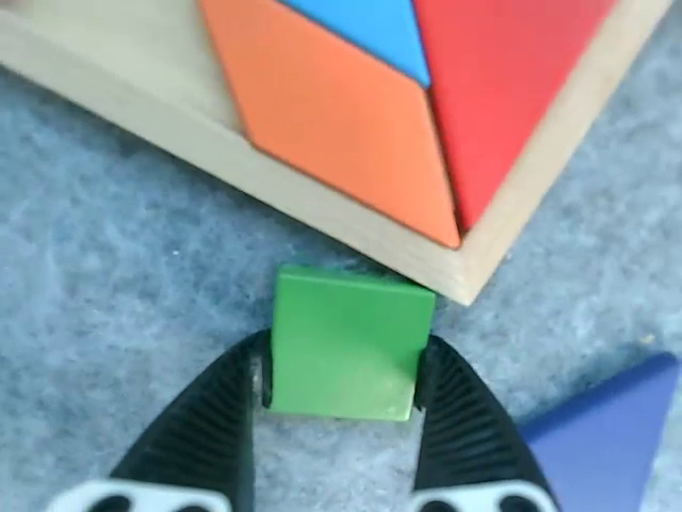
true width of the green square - 3 centimetres.
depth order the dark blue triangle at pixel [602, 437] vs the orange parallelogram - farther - The dark blue triangle.
